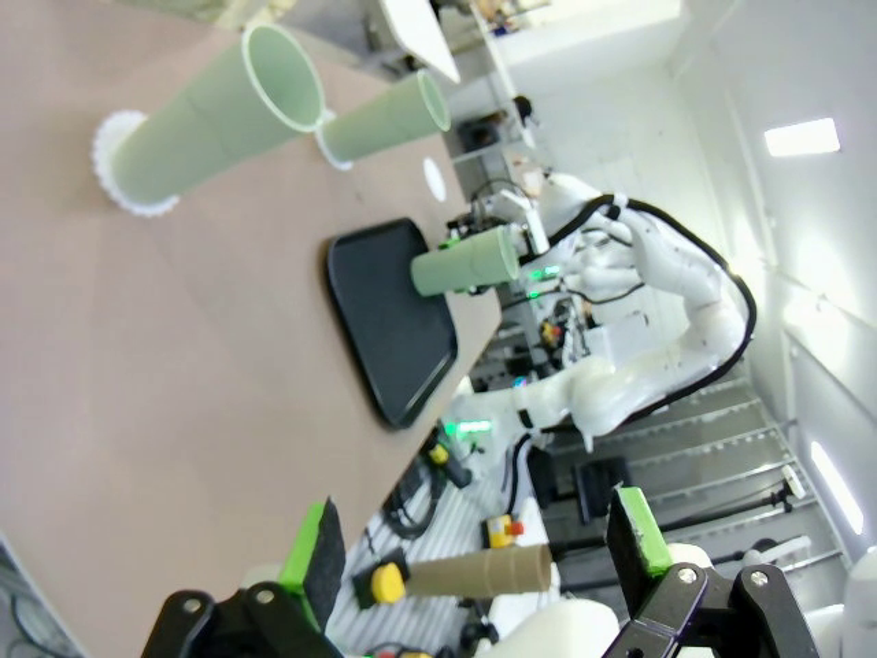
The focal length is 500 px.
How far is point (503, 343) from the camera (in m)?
3.101
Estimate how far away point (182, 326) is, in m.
0.367
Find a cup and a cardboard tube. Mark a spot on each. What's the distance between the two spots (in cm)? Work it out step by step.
Cup: pixel (483, 259), depth: about 76.2 cm
Cardboard tube: pixel (515, 569), depth: about 76.1 cm
Difference across the image: about 50.5 cm
Depth difference = 76.2 - 76.1 = 0.1 cm
Total distance = sqrt(difference across the image^2 + depth difference^2) = sqrt(50.5^2 + 0.1^2) = 50.5 cm
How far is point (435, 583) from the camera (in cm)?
80.6
